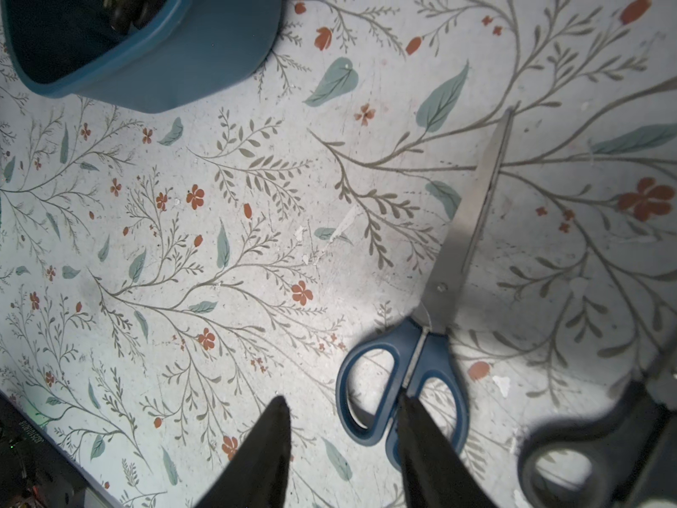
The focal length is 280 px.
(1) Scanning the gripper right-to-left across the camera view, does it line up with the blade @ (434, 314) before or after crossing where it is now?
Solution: Before.
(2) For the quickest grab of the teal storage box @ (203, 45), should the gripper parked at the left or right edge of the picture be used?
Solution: Left.
